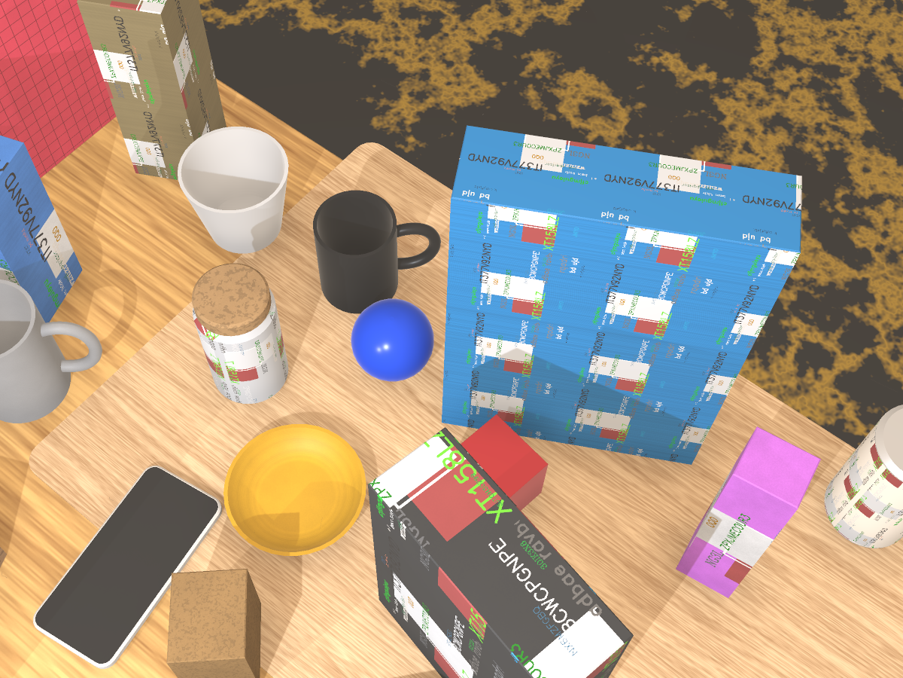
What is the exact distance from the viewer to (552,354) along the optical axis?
787 millimetres

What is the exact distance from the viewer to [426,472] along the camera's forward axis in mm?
651

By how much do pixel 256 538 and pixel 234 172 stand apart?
334 millimetres

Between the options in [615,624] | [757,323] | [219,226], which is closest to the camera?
[615,624]

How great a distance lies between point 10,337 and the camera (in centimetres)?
91.9

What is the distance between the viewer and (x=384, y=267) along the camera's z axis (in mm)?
917

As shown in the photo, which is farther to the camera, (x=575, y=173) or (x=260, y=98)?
(x=260, y=98)

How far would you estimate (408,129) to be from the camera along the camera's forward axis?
187.4 centimetres

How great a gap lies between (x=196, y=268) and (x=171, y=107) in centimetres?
13.8

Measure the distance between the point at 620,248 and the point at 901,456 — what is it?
0.880ft

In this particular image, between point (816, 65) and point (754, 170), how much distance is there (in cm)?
142.8

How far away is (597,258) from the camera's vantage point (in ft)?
2.231

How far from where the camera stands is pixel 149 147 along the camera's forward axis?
3.259ft

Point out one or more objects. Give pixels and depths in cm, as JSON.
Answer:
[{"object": "box", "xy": [214, 625], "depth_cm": 74.4}, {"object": "mug", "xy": [34, 358], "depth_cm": 85.1}]

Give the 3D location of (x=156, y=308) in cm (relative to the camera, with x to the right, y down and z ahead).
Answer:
(-25.1, -2.6, 96.1)

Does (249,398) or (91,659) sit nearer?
(91,659)

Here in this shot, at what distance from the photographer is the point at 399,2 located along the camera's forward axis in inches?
79.54

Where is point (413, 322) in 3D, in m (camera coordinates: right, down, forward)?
(-0.030, -0.013, 0.886)
